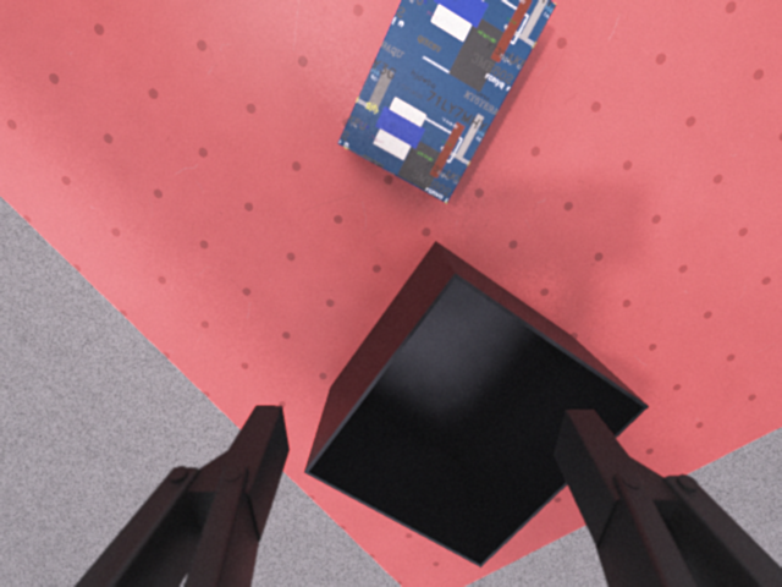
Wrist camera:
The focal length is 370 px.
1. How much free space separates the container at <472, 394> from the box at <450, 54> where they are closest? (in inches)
1.0 inches
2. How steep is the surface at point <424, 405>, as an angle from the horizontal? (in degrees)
0°
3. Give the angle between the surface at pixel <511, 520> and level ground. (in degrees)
90°
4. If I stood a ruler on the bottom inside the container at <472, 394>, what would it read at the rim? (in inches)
3.2 inches
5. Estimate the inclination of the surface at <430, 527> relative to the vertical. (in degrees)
0°
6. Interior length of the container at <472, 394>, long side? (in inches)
5.0 inches
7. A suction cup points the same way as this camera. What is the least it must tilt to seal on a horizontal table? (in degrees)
18°
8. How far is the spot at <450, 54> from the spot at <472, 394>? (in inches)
8.4 inches
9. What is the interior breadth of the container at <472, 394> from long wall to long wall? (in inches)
4.5 inches
